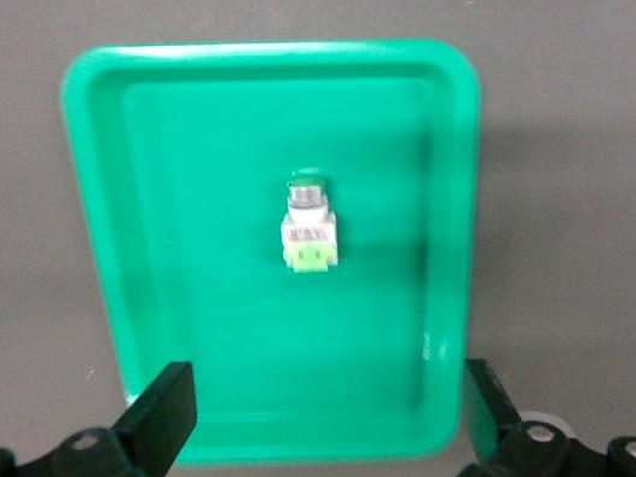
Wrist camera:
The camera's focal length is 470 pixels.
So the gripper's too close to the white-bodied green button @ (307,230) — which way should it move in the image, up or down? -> down
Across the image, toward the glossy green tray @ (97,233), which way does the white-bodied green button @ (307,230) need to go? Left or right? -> left
